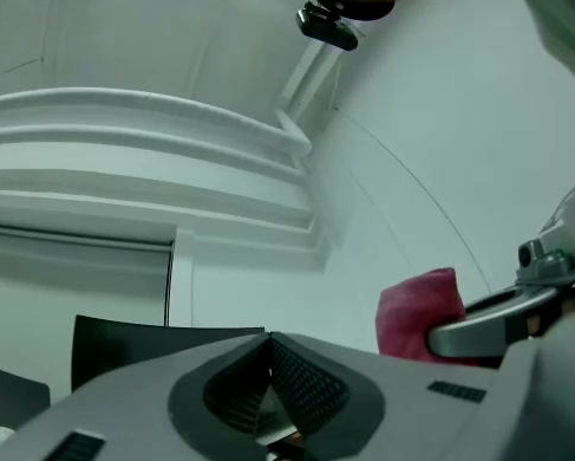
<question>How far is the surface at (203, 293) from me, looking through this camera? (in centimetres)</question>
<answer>72.7 cm.</answer>
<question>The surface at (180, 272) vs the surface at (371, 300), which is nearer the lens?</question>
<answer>The surface at (180, 272).</answer>
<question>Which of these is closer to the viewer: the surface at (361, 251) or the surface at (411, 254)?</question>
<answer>The surface at (411, 254).</answer>
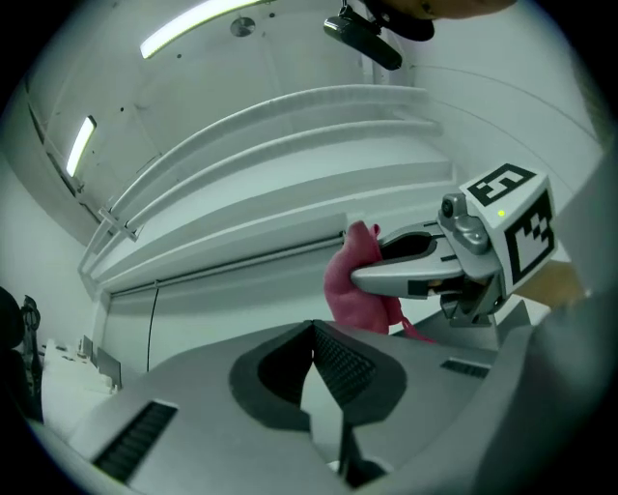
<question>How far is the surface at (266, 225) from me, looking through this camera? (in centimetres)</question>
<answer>81.0 cm.</answer>
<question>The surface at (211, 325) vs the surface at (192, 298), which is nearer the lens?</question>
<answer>The surface at (211, 325).</answer>
